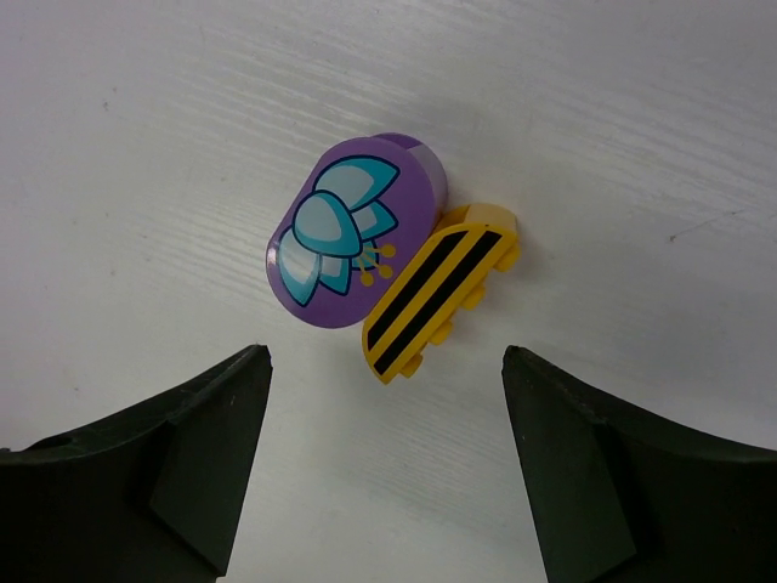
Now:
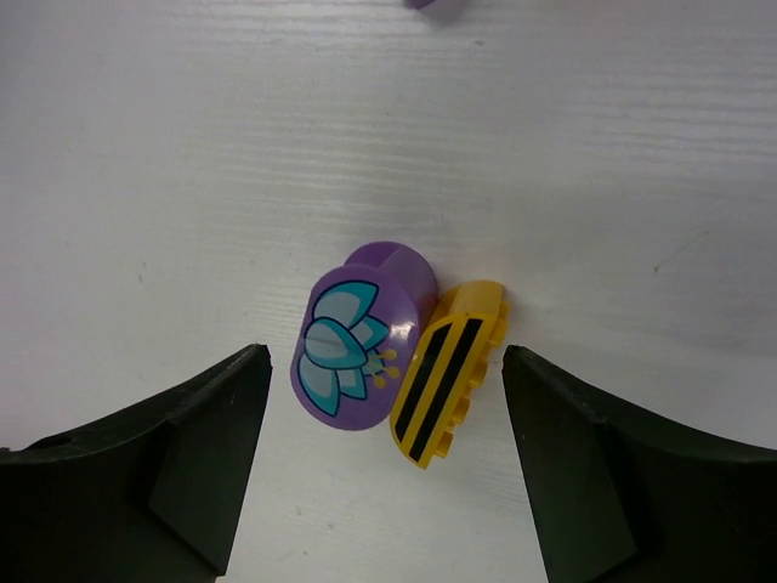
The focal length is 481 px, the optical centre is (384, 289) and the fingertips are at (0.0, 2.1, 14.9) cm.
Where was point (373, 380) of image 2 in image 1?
[360, 275]
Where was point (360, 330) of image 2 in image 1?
[363, 216]
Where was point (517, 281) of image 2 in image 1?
[531, 215]
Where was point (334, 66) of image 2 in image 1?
out of view
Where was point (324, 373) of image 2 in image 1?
[307, 255]
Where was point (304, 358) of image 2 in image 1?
[288, 234]
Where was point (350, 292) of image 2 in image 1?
[364, 169]
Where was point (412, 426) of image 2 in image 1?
[386, 337]
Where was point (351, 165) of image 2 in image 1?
[393, 38]
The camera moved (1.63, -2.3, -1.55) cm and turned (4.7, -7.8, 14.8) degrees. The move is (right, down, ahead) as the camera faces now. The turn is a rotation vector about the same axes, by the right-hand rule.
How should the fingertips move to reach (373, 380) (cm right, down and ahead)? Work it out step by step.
Match in image 1: (360, 275)
Lens distortion: small
Without the rotation = (360, 275) rotated by (-4.7, 7.8, -14.8) degrees = (427, 312)
Disparity in y = 312 - 380 = -68 px
Pixels from centre = 312 - 289 = 23 px
Depth = (focal length * move down - pixels from centre * move ahead) / disparity = (481 * (-2.3) - 23 * (-1.55)) / (-68) = (-1106.3 - (-35.65)) / (-68) = -1070.65 / (-68) = 15.7 cm
Right of the camera = (x - centre x) * depth / focal length = (373 - 384) * 15.7 / 481 = -0.4 cm
Down from the camera = (y - centre y) * depth / focal length = (380 - 289) * 15.7 / 481 = 3.0 cm
Offset = (right, down, depth) - fingertips = (-0.4, 3.0, 15.7) - (0.0, 2.1, 14.9) = (-0.4, 0.9, 0.8) cm
Between the fingers? maybe
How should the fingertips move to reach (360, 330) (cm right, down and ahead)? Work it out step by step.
Match in image 1: (363, 216)
Lens distortion: small
Without the rotation = (363, 216) rotated by (-4.7, 7.8, -14.8) degrees = (415, 255)
Disparity in y = 255 - 330 = -75 px
Pixels from centre = 255 - 289 = -34 px
Depth = (focal length * move down - pixels from centre * move ahead) / disparity = (481 * (-2.3) - (-34) * (-1.55)) / (-75) = (-1106.3 - 52.7) / (-75) = -1159 / (-75) = 15.5 cm
Right of the camera = (x - centre x) * depth / focal length = (360 - 384) * 15.5 / 481 = -0.8 cm
Down from the camera = (y - centre y) * depth / focal length = (330 - 289) * 15.5 / 481 = 1.3 cm
Offset = (right, down, depth) - fingertips = (-0.8, 1.3, 15.5) - (0.0, 2.1, 14.9) = (-0.8, -0.8, 0.6) cm
Between the fingers? maybe
